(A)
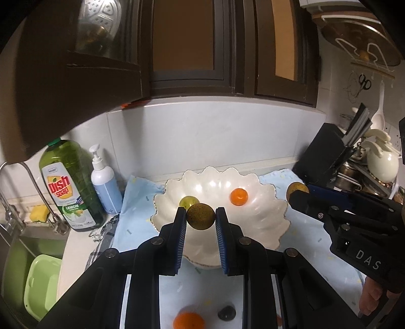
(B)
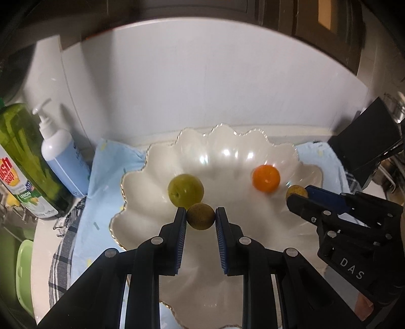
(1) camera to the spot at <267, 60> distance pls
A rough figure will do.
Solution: 18cm.
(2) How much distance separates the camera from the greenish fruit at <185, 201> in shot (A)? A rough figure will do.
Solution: 34cm.
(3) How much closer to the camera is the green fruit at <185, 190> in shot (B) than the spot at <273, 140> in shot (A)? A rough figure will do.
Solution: 26cm.
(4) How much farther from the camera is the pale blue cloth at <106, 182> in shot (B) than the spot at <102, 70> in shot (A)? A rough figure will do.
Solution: 11cm.
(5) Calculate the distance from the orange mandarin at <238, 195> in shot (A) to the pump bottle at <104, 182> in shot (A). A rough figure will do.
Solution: 31cm.
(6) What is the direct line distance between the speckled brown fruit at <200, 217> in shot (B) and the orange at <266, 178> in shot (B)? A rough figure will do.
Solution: 15cm.
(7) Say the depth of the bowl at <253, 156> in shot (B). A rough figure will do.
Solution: 25cm.
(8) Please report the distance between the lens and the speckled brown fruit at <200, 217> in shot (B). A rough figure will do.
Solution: 11cm.
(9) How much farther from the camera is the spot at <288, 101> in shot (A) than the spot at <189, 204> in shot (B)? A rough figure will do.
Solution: 26cm.
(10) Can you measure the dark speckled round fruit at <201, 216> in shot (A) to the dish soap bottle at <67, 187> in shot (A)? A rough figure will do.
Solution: 29cm.
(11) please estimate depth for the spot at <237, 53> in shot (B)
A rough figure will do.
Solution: 17cm.
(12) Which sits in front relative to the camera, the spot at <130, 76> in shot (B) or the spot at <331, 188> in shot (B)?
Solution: The spot at <130, 76> in shot (B).
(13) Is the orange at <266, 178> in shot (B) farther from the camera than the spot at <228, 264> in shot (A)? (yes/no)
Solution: Yes.
